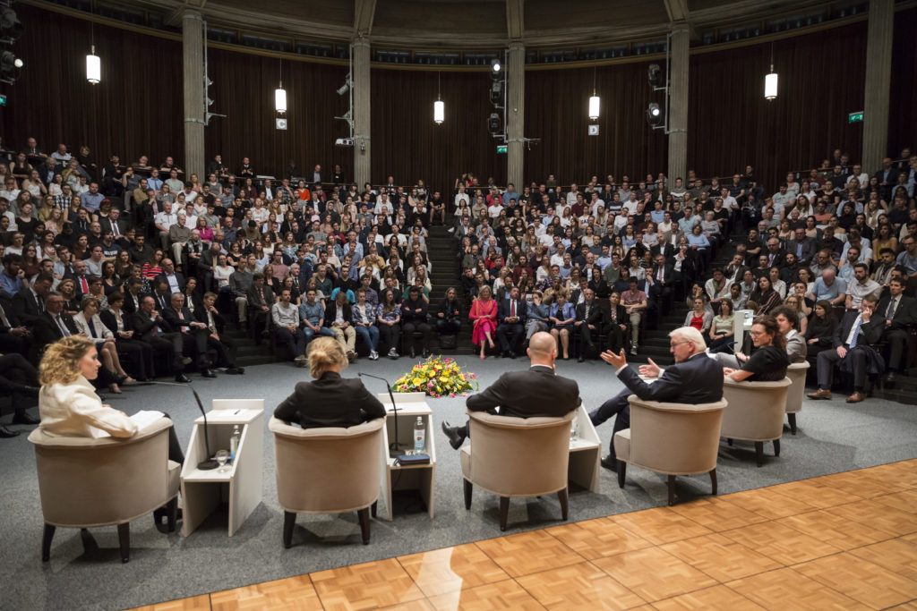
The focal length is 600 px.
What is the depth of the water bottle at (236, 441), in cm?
341.0
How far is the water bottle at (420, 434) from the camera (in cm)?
370.3
